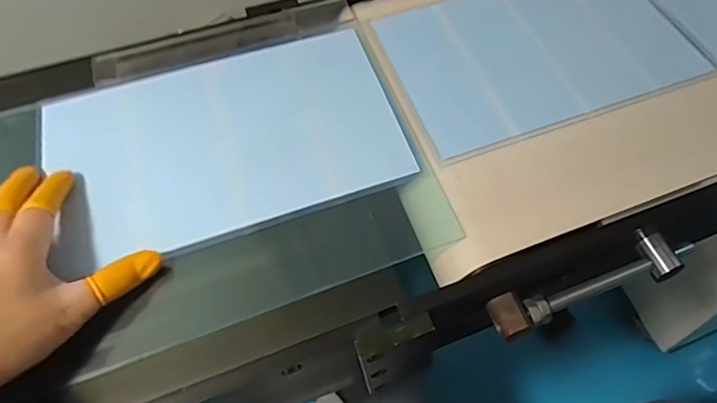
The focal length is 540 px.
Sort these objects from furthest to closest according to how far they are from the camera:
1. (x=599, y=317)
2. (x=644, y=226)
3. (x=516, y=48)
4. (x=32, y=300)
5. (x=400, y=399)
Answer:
1. (x=599, y=317)
2. (x=400, y=399)
3. (x=516, y=48)
4. (x=644, y=226)
5. (x=32, y=300)

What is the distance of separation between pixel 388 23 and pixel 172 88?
0.201 metres

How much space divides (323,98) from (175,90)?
5.03 inches

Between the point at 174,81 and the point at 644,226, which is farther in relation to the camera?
the point at 174,81

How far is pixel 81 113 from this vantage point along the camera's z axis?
1.518 ft

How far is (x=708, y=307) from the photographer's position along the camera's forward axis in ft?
2.630

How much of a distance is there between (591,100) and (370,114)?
0.619ft

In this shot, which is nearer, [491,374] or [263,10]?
[263,10]

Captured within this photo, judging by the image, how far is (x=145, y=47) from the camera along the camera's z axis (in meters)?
0.493

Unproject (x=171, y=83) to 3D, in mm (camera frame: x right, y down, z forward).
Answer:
(-159, -103, 480)

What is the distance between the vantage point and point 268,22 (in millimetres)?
502

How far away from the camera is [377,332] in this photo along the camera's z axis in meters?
0.347

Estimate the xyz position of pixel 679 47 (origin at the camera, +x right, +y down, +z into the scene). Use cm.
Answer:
(29.4, -14.1, 45.1)

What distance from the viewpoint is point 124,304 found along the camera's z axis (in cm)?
37.8

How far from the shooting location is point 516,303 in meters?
0.374

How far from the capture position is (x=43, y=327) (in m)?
0.332

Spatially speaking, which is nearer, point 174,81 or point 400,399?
point 174,81

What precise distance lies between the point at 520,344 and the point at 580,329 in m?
0.130

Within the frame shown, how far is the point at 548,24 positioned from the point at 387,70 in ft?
0.526

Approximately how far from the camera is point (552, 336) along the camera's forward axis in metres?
1.123

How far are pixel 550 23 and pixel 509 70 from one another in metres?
0.064

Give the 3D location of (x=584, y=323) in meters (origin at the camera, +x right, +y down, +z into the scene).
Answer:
(0.476, 0.256, 1.104)

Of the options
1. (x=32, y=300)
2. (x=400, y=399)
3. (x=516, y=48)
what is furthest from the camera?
(x=400, y=399)
